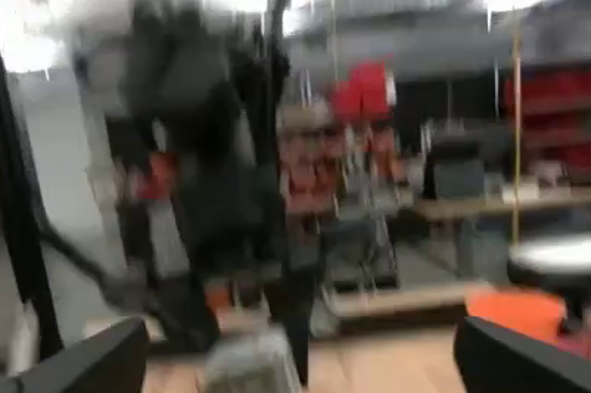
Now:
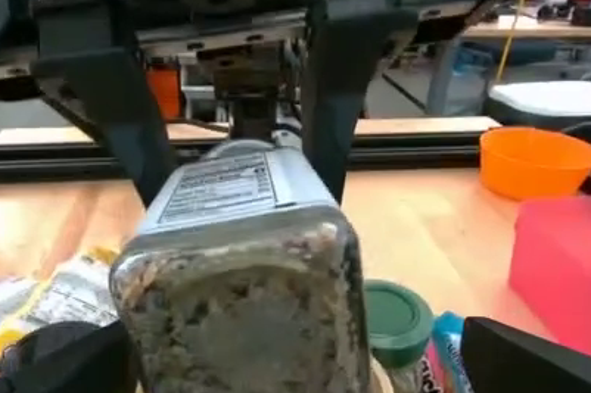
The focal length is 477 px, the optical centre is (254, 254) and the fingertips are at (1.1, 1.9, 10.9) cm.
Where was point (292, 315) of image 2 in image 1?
[262, 391]
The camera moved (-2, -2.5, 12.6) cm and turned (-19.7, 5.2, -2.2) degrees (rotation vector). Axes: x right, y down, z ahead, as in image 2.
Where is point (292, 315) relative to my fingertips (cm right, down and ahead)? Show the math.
Match in image 1: (262, 391)
Lens distortion: small
With the camera's turn undone = (262, 391) rotated by (19.7, -5.2, 2.2) degrees = (217, 223)
Shift in y = 223 - 315 = -92 px
Pixels from centre = 223 - 254 = -31 px
Depth = (focal length · move down - pixels from centre · move ahead) / shift = (477 · (-2.5) - (-31) · 12.6) / (-92) = (-1192.5 - (-390.6)) / (-92) = -801.9 / (-92) = 8.7 cm
Right of the camera = (x - centre x) · depth / focal length = (292 - 254) · 8.7 / 477 = 0.7 cm
Down from the camera = (y - centre y) · depth / focal length = (315 - 254) · 8.7 / 477 = 1.1 cm
From the fingertips = (right, down, depth) - fingertips = (0.7, 1.1, 8.7) - (1.1, 1.9, 10.9) = (-0.4, -0.8, -2.2) cm
Is that point where the fingertips would close? maybe
